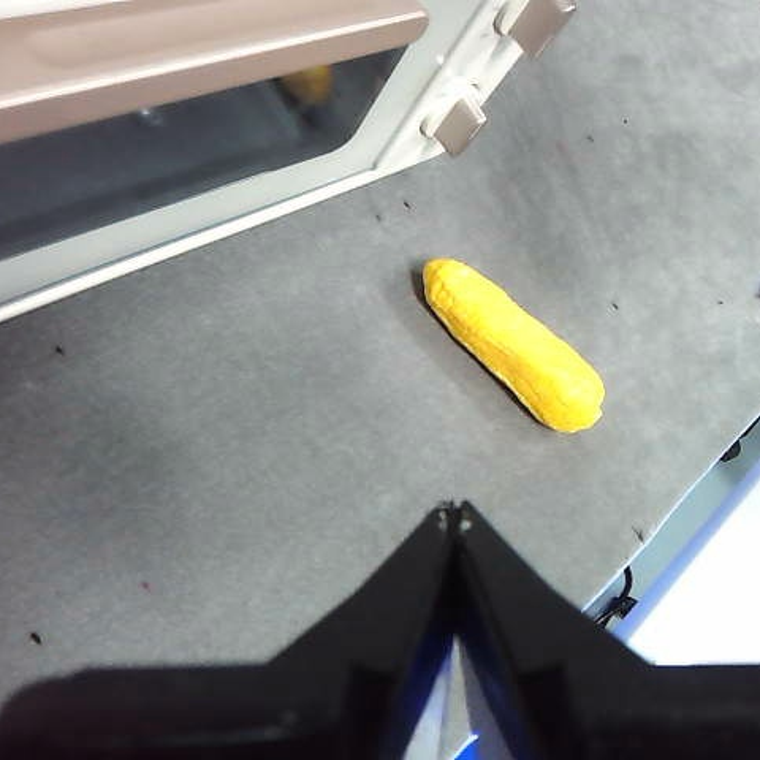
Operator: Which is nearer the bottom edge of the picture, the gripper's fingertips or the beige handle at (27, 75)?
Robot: the gripper's fingertips
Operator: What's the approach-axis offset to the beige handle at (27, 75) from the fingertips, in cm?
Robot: around 5.7 centimeters
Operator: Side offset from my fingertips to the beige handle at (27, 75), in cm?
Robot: left by 8.9 centimeters
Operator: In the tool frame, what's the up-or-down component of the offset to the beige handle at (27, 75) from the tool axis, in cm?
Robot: up by 7.8 centimeters
